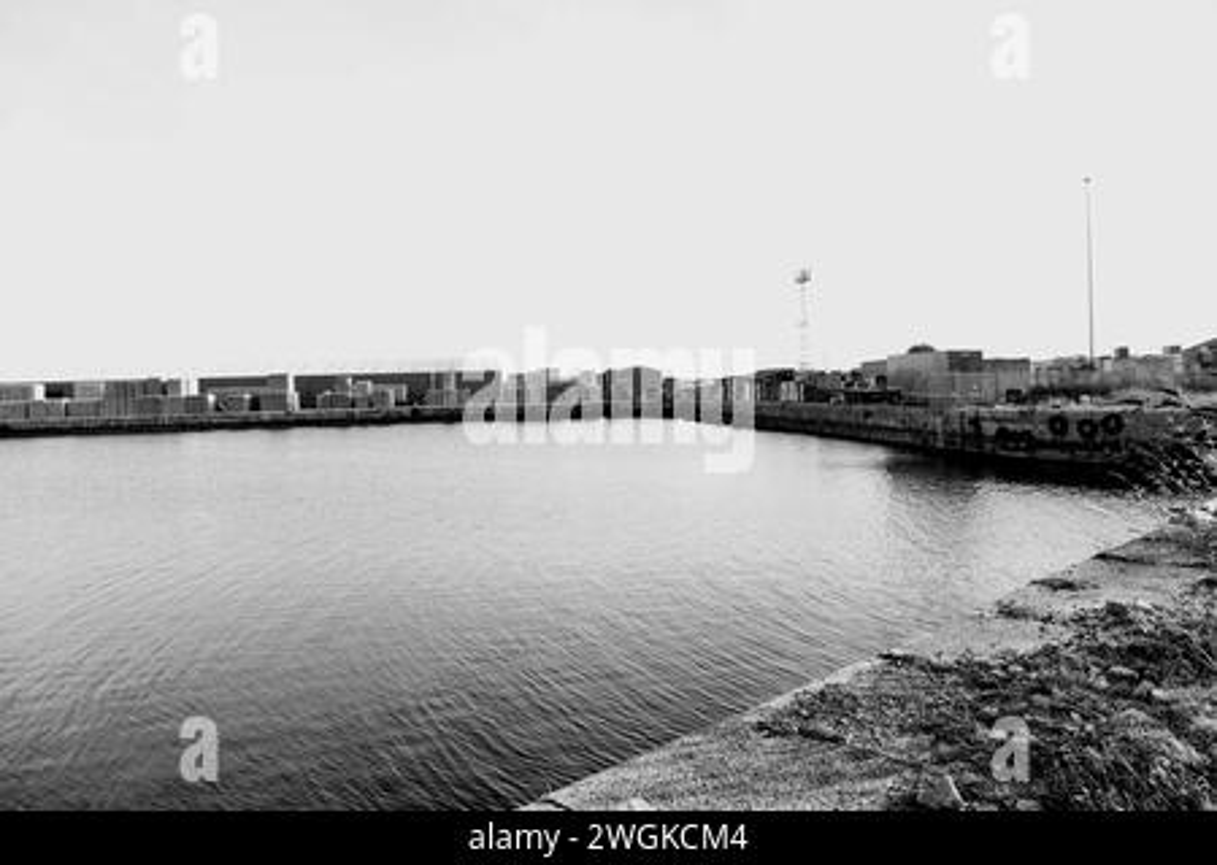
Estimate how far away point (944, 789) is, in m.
5.707
